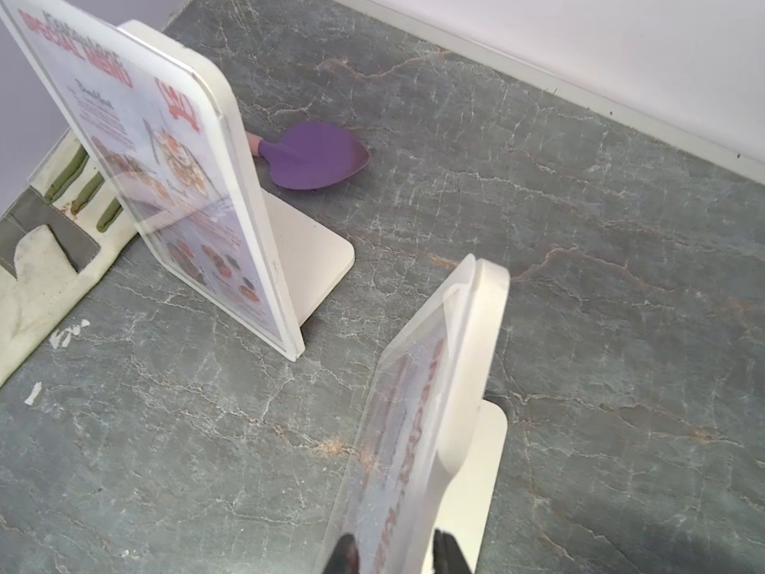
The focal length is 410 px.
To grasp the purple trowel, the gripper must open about 95 mm.
